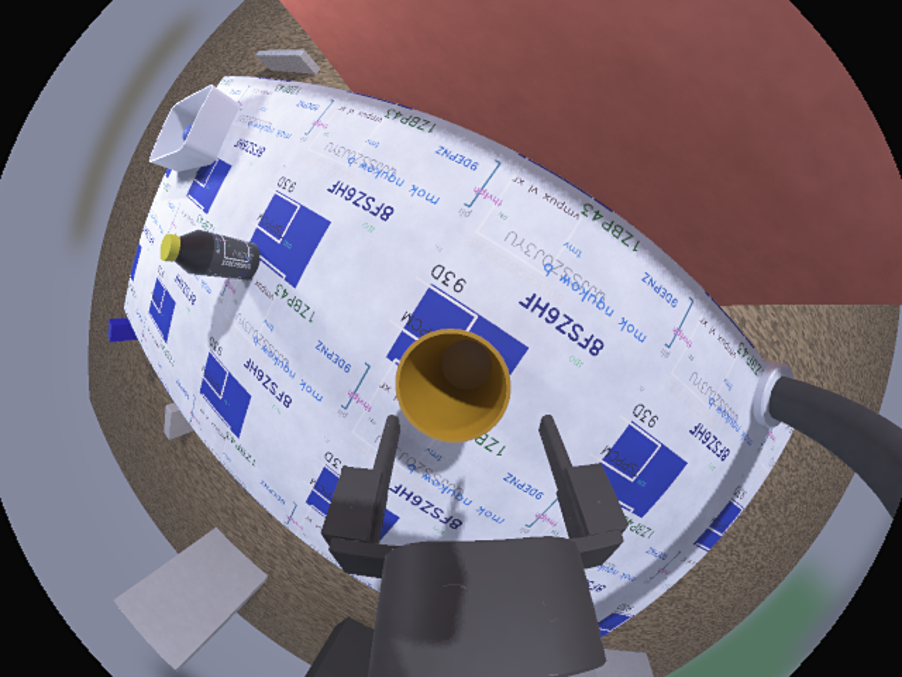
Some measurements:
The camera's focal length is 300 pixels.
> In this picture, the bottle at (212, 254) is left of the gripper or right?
left
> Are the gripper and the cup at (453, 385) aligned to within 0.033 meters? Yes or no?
no
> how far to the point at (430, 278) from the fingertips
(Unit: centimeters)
18.5 centimeters
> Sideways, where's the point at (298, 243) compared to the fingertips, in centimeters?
20.0 centimeters left
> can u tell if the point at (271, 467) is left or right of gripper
left
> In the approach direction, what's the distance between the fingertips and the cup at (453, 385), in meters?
0.134 meters
